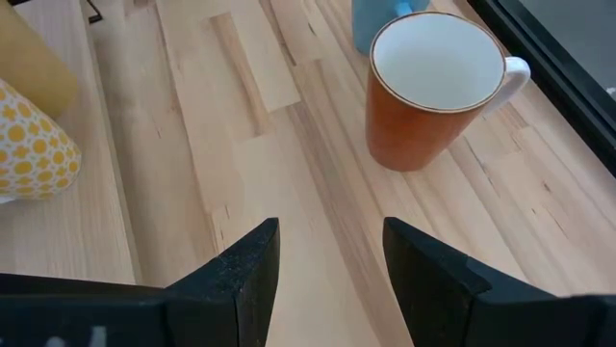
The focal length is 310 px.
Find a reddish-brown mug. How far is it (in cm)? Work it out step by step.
Position in the image: (444, 78)
Endpoints: (384, 27), (464, 128)
Size in the image = √((464 - 384)² + (128 - 27)²) = 129 px
True size ≈ 9.7 cm
Distance from the camera = focal length × true size / size in the image = 310 × 9.7 / 129 = 23.3 cm
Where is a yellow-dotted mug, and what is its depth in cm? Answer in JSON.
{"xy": [39, 152], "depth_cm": 24.3}
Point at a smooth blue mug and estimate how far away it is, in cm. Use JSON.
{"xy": [367, 27], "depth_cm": 34.2}
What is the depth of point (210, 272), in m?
0.066
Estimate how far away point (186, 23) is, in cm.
42.1
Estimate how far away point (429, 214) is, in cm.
30.0
